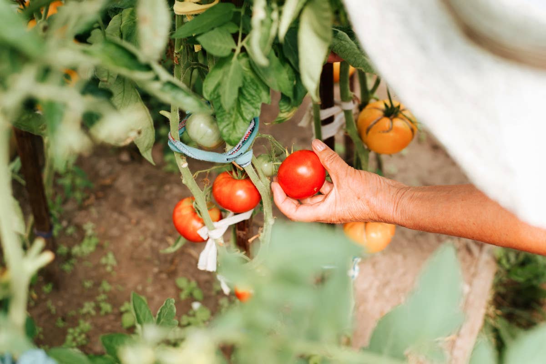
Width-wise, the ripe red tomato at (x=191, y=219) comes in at 69 mm.
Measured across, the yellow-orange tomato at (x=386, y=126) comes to 90 mm.
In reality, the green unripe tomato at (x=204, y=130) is 51 mm wide.
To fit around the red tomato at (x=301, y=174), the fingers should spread 70 mm.
